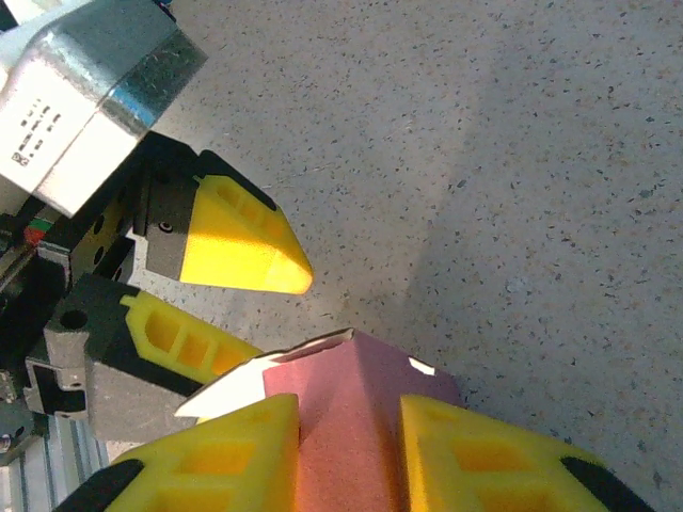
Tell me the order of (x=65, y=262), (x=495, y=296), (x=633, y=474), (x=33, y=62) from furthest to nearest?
(x=495, y=296)
(x=633, y=474)
(x=65, y=262)
(x=33, y=62)

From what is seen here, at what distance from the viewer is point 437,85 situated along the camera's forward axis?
0.851ft

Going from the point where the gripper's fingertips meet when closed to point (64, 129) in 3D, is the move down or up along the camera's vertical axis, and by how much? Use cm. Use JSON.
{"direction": "up", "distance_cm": 6.0}

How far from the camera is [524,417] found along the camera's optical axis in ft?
0.607

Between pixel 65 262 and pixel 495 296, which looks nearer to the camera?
pixel 65 262

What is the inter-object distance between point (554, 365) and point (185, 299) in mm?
238

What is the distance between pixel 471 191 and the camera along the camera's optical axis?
0.229 m

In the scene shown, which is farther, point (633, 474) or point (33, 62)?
point (633, 474)

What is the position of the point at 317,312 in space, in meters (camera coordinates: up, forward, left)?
(-0.031, 0.248, 0.015)

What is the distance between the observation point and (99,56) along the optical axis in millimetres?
79

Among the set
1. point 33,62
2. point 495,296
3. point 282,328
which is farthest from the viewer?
point 282,328

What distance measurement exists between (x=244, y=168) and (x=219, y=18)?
0.183 meters

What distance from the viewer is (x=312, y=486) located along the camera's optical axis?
87mm

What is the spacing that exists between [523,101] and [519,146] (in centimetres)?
2.8

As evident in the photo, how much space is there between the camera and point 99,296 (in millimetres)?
117

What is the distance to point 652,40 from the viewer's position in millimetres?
210

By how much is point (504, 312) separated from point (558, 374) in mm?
36

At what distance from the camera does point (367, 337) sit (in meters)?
0.103

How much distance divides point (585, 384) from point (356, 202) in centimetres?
15.4

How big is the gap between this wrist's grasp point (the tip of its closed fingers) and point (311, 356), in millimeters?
16

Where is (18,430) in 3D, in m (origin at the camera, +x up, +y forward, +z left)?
(-0.134, 0.327, 0.256)

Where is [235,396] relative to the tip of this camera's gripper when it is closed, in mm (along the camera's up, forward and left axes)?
(-3, 21, 31)

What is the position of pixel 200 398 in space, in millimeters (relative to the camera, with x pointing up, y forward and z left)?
(-38, 116, 40)

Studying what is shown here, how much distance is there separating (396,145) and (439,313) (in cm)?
10.9

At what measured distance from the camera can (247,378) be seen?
110 mm

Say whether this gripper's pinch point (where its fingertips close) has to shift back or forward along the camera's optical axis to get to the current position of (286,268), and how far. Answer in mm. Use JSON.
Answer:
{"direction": "forward", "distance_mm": 86}

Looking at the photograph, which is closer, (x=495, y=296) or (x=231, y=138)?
(x=495, y=296)
